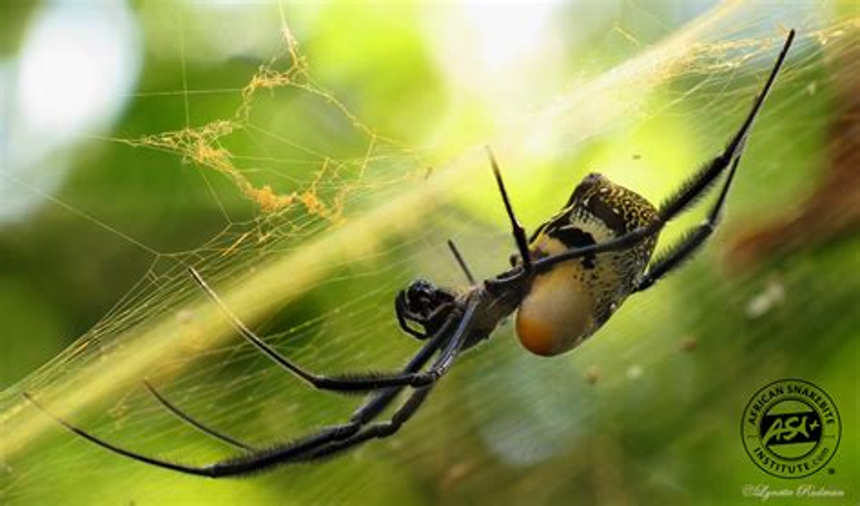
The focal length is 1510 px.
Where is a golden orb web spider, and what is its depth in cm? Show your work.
Pixel: (459, 320)
Edge pixels: (160, 467), (791, 37)
Span in the image = √((791 - 160)² + (467 - 37)²) = 764 px
Actual span ≈ 7.7 cm
Depth = focal length · actual span / span in the image = 1510 · 7.7 / 764 = 15.2 cm
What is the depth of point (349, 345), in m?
0.188
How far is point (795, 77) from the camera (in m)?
0.180
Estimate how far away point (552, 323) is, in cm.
14.8
